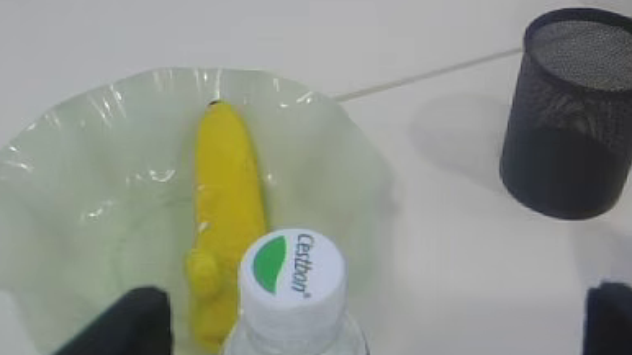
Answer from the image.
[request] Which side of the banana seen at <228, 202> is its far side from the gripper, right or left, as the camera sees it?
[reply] Left
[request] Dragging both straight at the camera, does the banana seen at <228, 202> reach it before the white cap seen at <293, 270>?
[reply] No
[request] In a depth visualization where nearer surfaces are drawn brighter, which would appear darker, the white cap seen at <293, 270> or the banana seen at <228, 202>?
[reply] The banana
